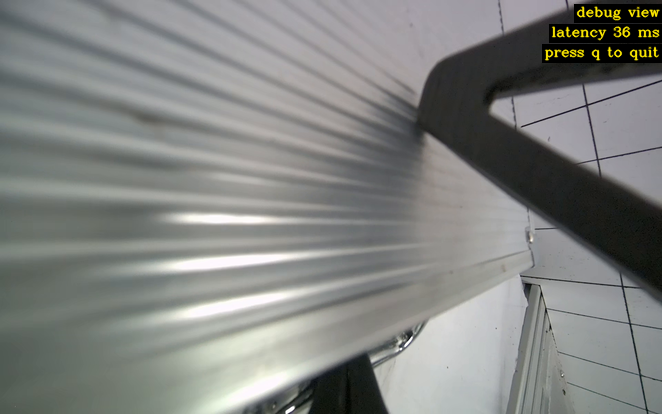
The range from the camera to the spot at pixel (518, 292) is 29.9 cm.
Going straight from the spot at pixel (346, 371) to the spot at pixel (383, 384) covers 7.6 cm.
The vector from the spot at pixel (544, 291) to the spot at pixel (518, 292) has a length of 11.0 cm.
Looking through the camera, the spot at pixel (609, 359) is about 33.7 cm away.
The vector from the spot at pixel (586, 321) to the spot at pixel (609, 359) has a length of 6.3 cm.
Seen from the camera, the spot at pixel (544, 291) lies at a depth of 36.1 cm.
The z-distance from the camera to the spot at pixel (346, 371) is 6.6 cm.
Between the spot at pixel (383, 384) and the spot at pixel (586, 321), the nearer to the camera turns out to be the spot at pixel (383, 384).
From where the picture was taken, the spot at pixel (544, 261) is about 34.3 cm away.
